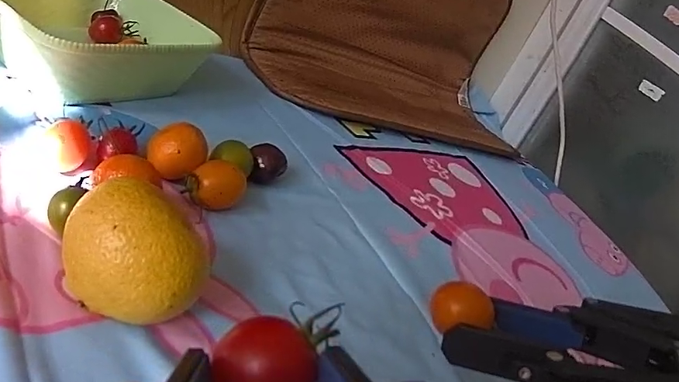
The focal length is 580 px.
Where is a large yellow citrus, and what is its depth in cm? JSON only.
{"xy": [136, 251], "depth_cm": 22.4}
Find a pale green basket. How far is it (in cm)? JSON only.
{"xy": [136, 75], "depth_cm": 40.0}
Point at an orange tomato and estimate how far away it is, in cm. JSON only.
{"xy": [463, 306], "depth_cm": 23.8}
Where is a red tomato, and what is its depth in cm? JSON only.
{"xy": [263, 364], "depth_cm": 14.5}
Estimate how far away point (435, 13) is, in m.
0.71
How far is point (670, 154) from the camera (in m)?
0.67
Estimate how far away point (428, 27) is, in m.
0.72
